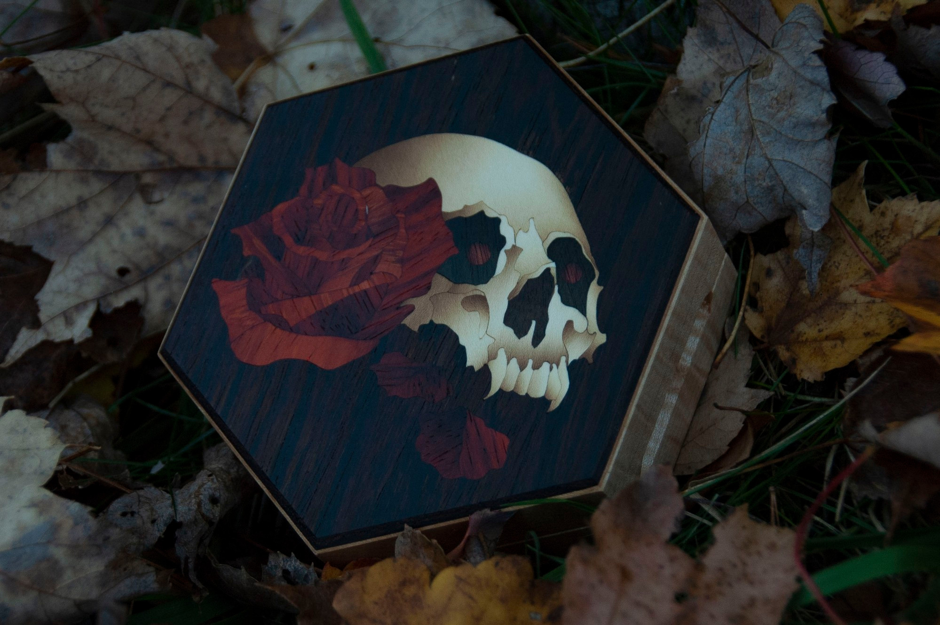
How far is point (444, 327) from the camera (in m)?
0.46
